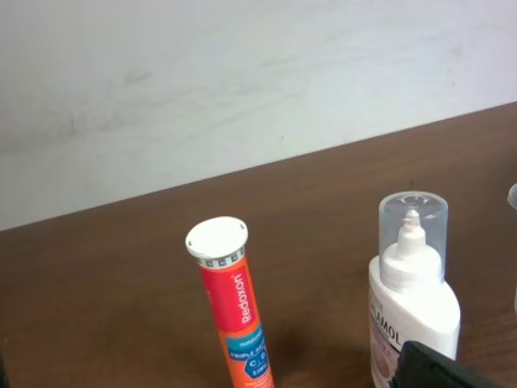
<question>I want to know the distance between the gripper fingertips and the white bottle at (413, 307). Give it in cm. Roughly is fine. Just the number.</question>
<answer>15</answer>
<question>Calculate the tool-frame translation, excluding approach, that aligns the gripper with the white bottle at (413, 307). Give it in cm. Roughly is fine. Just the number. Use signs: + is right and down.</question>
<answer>10, 5</answer>
